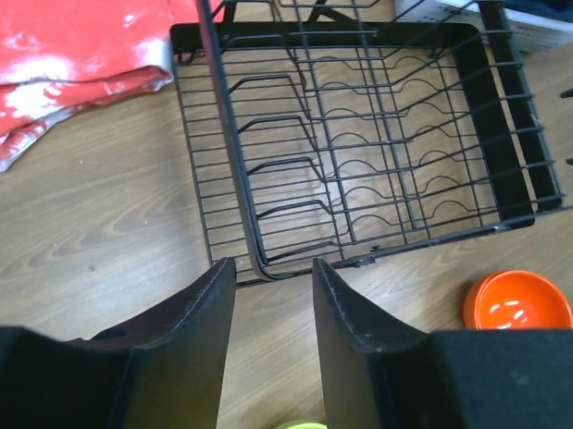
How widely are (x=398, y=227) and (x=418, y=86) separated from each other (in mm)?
219

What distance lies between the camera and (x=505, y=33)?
0.812ft

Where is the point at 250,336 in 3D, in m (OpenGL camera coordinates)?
(-0.041, -0.137, -0.406)

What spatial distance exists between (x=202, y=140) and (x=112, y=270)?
177 mm

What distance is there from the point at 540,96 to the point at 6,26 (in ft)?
2.44

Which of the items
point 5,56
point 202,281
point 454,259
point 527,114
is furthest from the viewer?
point 454,259

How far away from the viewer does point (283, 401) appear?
0.40 meters

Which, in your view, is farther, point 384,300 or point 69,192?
point 384,300

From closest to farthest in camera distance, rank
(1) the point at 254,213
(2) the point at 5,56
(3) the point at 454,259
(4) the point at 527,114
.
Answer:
(1) the point at 254,213 → (4) the point at 527,114 → (2) the point at 5,56 → (3) the point at 454,259

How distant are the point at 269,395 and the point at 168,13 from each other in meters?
0.44

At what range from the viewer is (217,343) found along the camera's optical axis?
0.11 meters

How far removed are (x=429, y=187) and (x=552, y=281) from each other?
247 mm

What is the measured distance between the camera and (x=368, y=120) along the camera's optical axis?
0.50 meters

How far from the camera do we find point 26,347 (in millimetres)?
36

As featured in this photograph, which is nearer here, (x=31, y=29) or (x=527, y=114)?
(x=527, y=114)

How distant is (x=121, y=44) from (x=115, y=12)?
0.04m

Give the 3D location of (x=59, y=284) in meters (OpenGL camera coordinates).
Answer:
(-0.230, -0.071, -0.364)

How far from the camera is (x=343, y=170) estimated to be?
475 mm

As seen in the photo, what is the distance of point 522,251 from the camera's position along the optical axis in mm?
533

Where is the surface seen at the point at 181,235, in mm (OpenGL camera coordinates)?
(-117, -23, -405)

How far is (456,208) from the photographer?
1.685ft

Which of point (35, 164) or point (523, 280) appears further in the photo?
point (523, 280)

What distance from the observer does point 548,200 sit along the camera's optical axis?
9.55 inches
